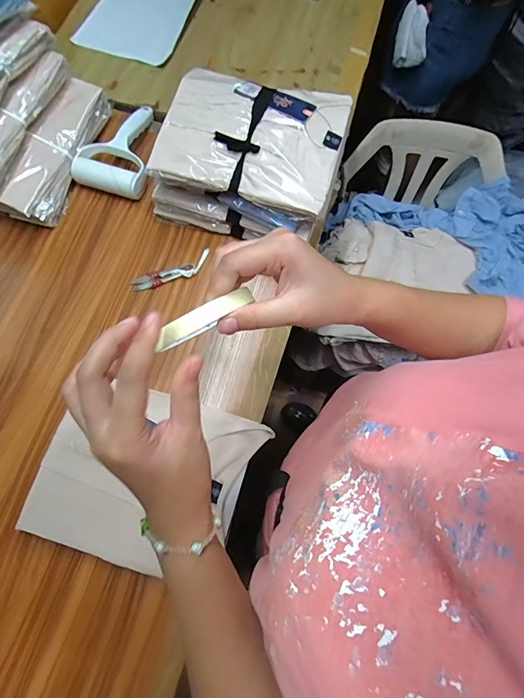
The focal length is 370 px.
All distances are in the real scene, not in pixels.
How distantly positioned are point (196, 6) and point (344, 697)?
42.20 inches

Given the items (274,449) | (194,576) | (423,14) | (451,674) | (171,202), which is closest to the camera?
(451,674)

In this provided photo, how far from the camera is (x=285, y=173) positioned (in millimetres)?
518

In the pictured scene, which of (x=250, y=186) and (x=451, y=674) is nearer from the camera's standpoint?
(x=451, y=674)

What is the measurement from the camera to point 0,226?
61.1 centimetres

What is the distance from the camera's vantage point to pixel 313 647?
196 mm

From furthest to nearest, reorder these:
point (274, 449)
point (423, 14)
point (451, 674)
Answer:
1. point (274, 449)
2. point (423, 14)
3. point (451, 674)

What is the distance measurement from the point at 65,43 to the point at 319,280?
848 millimetres

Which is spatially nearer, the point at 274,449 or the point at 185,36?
the point at 185,36

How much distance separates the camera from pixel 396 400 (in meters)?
0.264

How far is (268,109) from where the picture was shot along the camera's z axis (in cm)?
53.7

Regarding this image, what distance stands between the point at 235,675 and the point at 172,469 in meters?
0.154

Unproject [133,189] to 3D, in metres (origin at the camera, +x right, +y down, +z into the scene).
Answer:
(-0.211, -0.261, 0.609)

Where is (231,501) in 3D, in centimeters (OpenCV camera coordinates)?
(-3.9, 19.5, 47.5)

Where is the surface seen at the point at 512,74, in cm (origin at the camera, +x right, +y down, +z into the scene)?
(81.4, -89.0, 120.6)

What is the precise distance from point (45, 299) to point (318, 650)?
0.602 meters

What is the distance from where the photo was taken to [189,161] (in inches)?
20.37

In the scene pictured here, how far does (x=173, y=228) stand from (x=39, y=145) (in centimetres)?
23.9

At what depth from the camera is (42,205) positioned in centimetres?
57.8

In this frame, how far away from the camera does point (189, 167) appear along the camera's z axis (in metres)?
0.518

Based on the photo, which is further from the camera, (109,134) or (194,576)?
(109,134)

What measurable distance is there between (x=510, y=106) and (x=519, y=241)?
678 millimetres

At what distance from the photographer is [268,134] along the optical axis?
52.3cm
